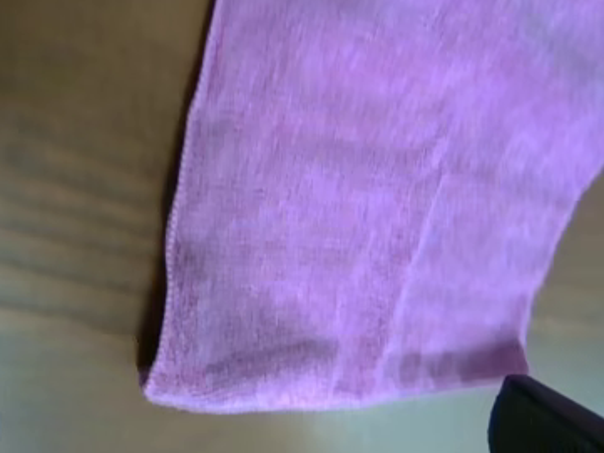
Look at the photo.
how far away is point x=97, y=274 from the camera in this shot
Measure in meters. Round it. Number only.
0.20
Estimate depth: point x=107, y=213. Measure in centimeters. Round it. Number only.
19
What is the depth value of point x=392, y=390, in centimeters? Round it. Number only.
34
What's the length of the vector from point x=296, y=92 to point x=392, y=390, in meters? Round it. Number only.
0.20
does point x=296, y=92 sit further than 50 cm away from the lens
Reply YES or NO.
NO
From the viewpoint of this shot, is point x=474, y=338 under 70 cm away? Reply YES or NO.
YES
